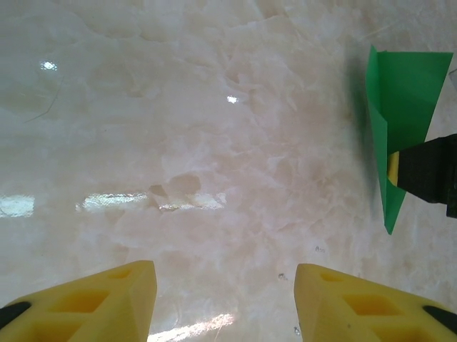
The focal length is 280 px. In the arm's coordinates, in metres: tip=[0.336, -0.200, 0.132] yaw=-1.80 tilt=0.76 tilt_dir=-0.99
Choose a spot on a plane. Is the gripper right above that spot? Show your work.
Plane: at (400, 93)
Going straight down, the gripper lands at: (131, 232)
Offset right in the image: about 0.256 m
Offset up in the image: about 0.132 m
Image right, in the arm's axes = (cos(yaw), sin(yaw)) = (cos(-1.80), sin(-1.80)) = (-0.227, -0.974)
Image up, in the arm's axes = (-sin(yaw), cos(yaw)) = (0.974, -0.227)
Move = offset right * image right + offset up * image up = 0.256 * (-0.227, -0.974) + 0.132 * (0.974, -0.227) = (0.070, -0.279) m
New position = tip + move = (0.336, -0.200) + (0.070, -0.279) = (0.406, -0.479) m
Length of the move = sqrt(0.070^2 + (-0.279)^2) = 0.288 m
Lined up (within 0.02 m)? 0.288 >= 0.02, so no
